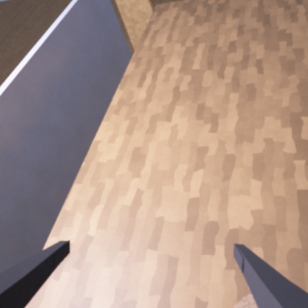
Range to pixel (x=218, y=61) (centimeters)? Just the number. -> 80.1
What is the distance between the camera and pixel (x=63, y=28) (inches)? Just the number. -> 36.6
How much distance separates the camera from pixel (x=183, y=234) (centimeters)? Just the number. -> 51.3
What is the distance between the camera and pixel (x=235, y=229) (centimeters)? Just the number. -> 49.0
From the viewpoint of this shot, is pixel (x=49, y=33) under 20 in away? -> no
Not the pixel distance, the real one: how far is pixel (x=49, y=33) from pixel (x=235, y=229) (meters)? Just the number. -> 0.760
